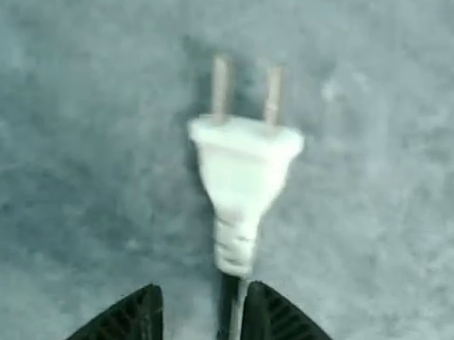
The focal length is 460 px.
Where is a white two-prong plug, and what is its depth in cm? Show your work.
Location: (242, 168)
Endpoints: (195, 147), (286, 182)
Span in pixels = √((286 - 195)² + (182 - 147)²) = 97 px
Actual span ≈ 2.6 cm
Distance = focal length · actual span / span in pixels = 460 · 2.6 / 97 = 12.3 cm
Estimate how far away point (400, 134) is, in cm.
12.0
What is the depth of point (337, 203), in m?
0.12
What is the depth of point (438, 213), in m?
0.12
